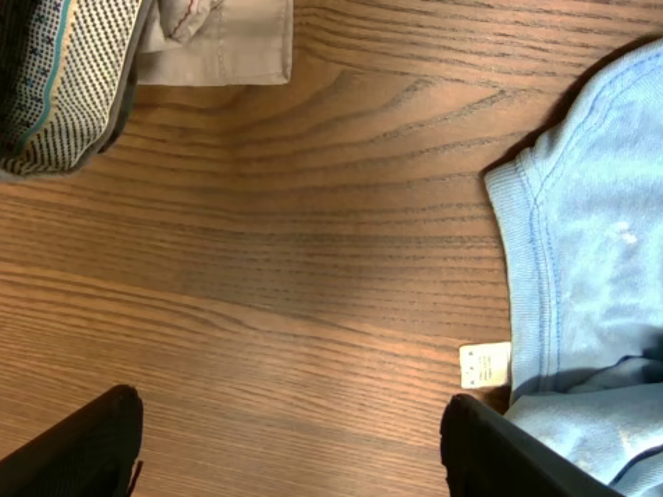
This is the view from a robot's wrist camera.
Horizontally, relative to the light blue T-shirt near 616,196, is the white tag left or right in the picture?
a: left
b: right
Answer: a
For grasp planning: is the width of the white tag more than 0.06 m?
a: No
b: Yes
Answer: a
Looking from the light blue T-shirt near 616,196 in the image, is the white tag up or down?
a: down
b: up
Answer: a
